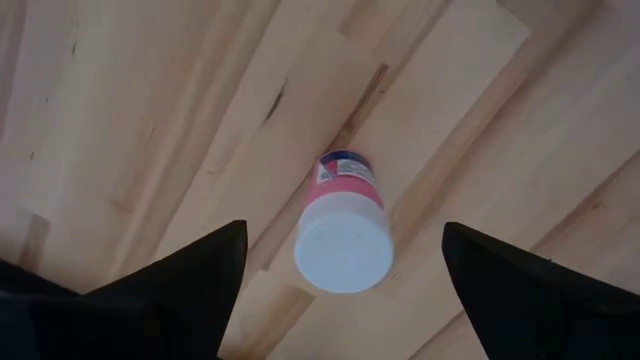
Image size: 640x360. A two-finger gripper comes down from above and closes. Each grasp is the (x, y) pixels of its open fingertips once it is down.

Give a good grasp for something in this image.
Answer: [[278, 217], [407, 217]]

